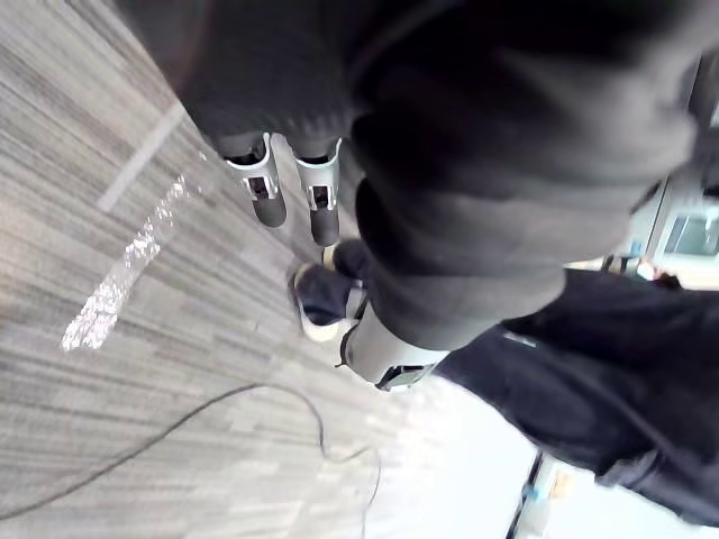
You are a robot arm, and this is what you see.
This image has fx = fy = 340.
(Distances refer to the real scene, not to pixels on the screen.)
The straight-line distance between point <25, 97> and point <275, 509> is 107.1 cm.
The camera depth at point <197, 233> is 61.2 cm.
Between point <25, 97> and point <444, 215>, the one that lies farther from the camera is point <25, 97>.
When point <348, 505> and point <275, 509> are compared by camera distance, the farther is point <348, 505>.
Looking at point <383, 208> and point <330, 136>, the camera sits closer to point <383, 208>.
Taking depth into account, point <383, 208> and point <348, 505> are 152.6 cm apart.
